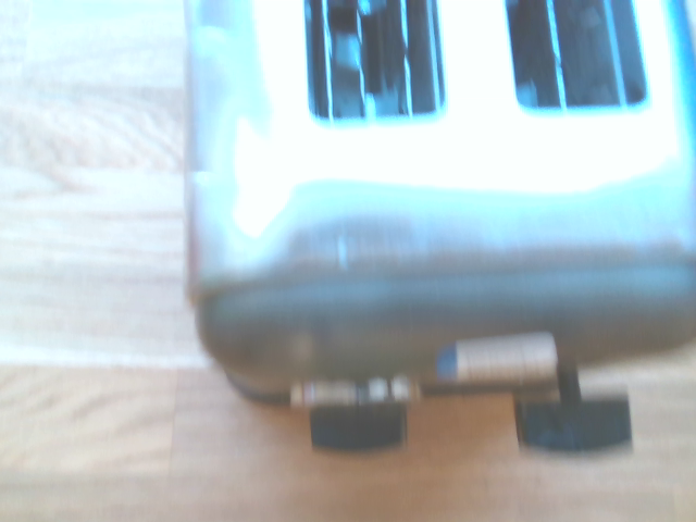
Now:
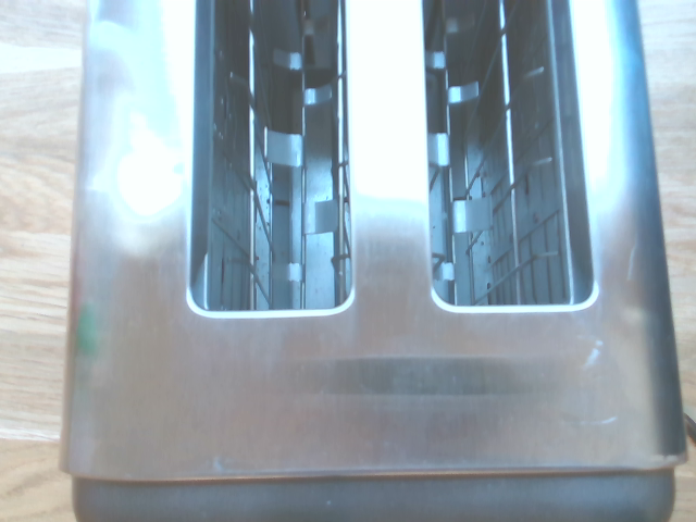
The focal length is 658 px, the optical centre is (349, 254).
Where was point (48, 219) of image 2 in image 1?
[104, 157]
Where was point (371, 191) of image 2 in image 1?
[462, 17]
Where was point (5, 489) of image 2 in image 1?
[70, 410]
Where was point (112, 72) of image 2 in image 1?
out of view
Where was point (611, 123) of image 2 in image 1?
out of view
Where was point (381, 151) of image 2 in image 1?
out of view
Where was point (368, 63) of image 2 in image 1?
out of view
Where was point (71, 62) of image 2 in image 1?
[121, 13]
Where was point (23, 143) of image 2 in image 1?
[78, 87]
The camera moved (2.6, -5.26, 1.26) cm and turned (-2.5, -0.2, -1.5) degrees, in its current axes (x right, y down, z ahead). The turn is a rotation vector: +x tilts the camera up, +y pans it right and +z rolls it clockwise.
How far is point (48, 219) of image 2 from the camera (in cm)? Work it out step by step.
Match in image 1: (104, 157)
Lens distortion: small
With the camera's turn undone = (104, 157) rotated by (2.5, 0.2, 1.5) degrees = (108, 121)
Parallax in y = 121 - 219 = -98 px
Pixels from centre = 121 - 254 = -133 px
Depth = (focal length * move down - pixels from centre * move ahead) / parallax = (658 * (-5.26) - (-133) * 1.26) / (-98) = (-3461.08 - (-167.58)) / (-98) = -3293.5 / (-98) = 33.6 cm
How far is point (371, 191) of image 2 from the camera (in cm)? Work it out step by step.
Match in image 1: (462, 17)
Lens distortion: small
With the camera's turn undone = (462, 17) rotated by (2.5, 0.2, 1.5) degrees = (473, -13)
Parallax in y = -13 - 191 = -204 px
Pixels from centre = -13 - 254 = -267 px
Depth = (focal length * move down - pixels from centre * move ahead) / parallax = (658 * (-5.26) - (-267) * 1.26) / (-204) = (-3461.08 - (-336.42)) / (-204) = -3124.66 / (-204) = 15.3 cm
